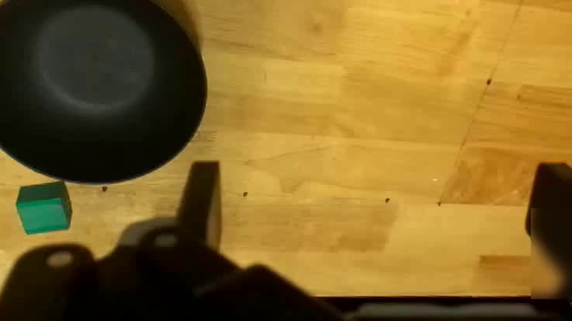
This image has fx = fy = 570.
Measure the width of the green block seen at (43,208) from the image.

about 46 millimetres

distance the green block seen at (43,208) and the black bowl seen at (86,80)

about 130 millimetres

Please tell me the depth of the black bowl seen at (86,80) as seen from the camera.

about 486 millimetres

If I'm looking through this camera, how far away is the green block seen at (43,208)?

about 525 millimetres

